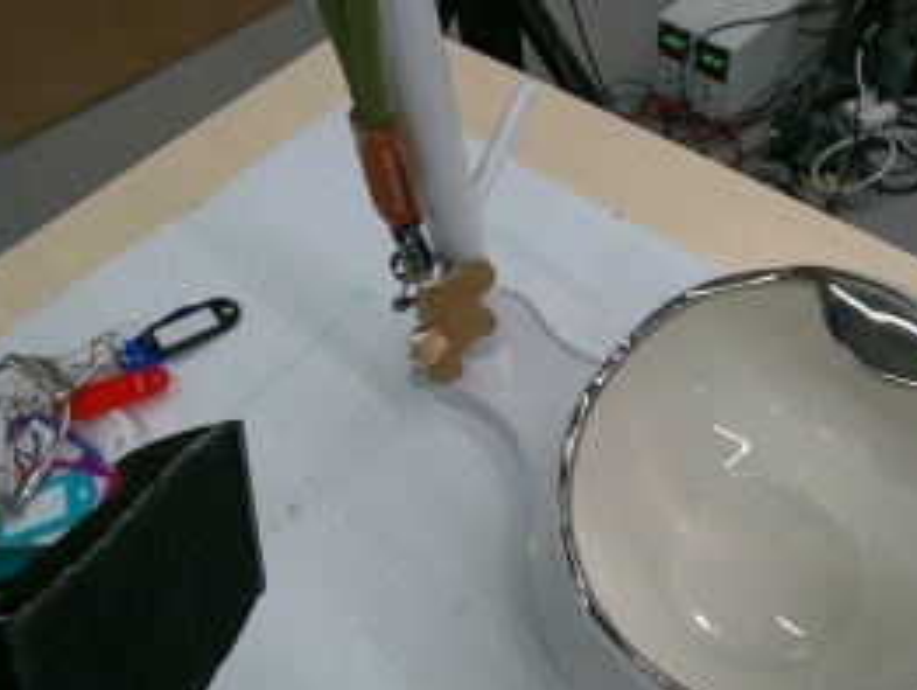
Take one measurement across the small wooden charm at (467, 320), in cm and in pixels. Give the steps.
Actual size ≈ 2.9 cm
Edges: (421, 320), (495, 320)
Apparent size = 495 - 421 = 74 px
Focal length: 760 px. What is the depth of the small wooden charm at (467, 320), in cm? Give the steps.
Depth = focal length · actual size / apparent size = 760 · 2.9 / 74 = 29.8 cm
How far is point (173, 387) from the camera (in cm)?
35.5
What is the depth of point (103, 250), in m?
0.44
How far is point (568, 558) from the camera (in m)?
0.21
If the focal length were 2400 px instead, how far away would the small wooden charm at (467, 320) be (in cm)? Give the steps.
Depth = focal length · actual size / apparent size = 2400 · 2.9 / 74 = 94.1 cm
